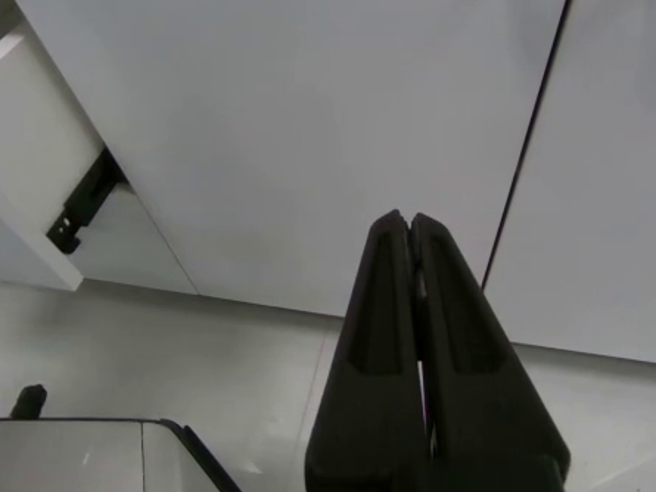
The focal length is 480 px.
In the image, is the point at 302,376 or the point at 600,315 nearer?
the point at 600,315

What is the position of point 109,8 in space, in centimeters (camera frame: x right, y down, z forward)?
(-15.9, -17.5, 37.0)

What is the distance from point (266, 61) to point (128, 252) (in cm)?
40.5

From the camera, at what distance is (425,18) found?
12.30 inches

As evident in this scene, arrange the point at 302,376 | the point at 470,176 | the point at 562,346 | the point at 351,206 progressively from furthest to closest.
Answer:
the point at 302,376 > the point at 562,346 > the point at 351,206 > the point at 470,176

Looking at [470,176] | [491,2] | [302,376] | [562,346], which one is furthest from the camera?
[302,376]

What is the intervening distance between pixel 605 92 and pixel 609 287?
0.257 metres

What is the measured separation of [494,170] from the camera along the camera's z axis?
0.402 metres

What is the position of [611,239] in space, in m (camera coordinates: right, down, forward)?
(0.269, -0.006, 0.434)

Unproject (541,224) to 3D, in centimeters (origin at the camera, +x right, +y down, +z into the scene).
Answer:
(20.4, -2.0, 44.1)

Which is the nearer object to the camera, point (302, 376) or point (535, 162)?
point (535, 162)

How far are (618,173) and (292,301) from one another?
0.436 meters

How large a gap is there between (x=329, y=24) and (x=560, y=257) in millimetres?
320

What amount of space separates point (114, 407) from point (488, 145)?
2.177 ft

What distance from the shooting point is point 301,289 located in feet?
2.109

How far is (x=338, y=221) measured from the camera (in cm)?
50.8

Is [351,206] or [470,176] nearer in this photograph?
[470,176]

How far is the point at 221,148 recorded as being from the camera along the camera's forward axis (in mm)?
463

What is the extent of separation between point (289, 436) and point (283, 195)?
37.8 centimetres

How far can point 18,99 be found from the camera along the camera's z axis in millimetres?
423

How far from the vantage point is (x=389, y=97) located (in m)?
0.369

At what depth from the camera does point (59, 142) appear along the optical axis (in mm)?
467

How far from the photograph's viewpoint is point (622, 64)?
302mm
